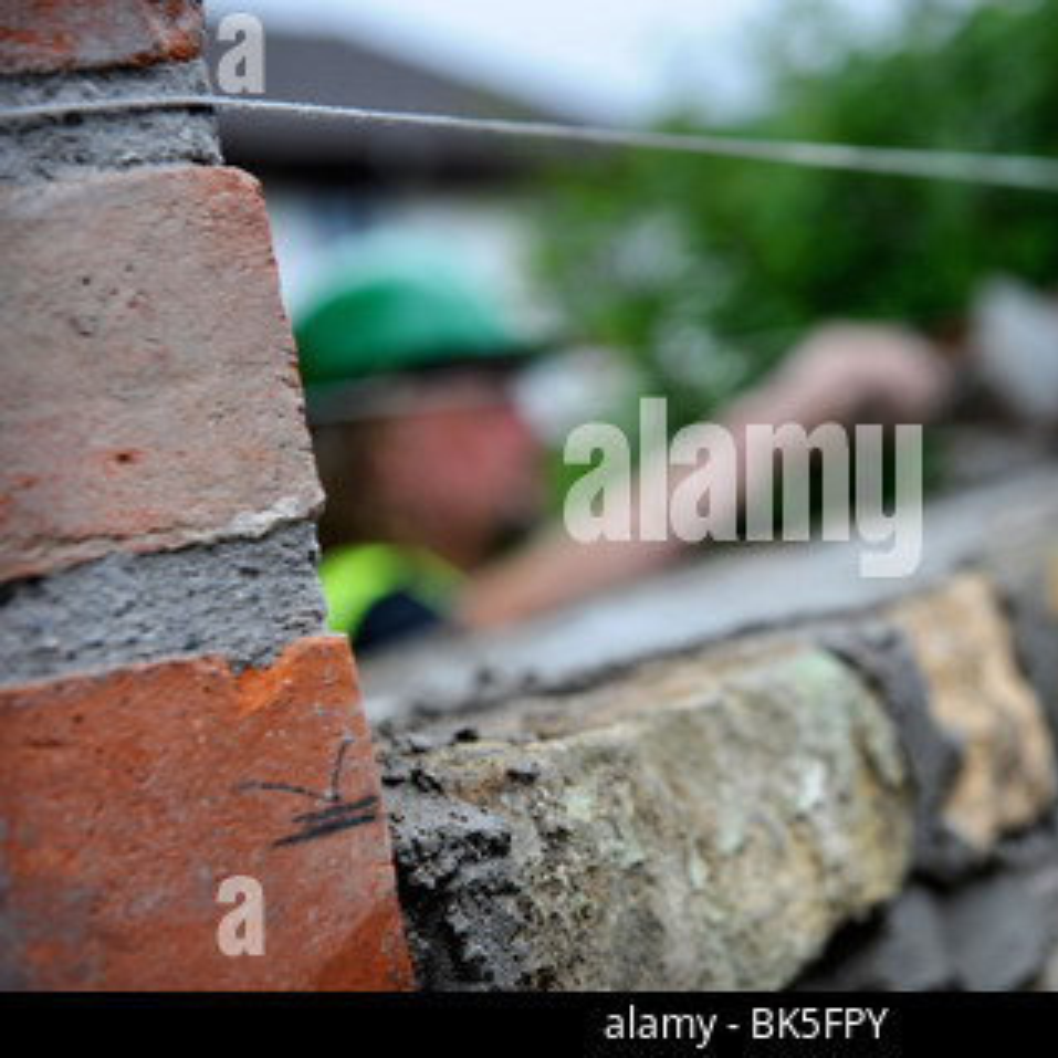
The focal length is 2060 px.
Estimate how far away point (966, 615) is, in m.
1.413
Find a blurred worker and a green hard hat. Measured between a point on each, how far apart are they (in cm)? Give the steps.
Blurred worker: at (482, 452), depth: about 224.8 cm
Green hard hat: at (396, 316), depth: about 228.5 cm
Offset across the image: about 18.2 cm
Depth offset = 228.5 - 224.8 = 3.7 cm
Total distance = sqrt(offset across the image^2 + depth offset^2) = sqrt(18.2^2 + 3.7^2) = 18.6 cm
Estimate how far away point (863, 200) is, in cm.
261.1
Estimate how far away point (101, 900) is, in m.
1.091
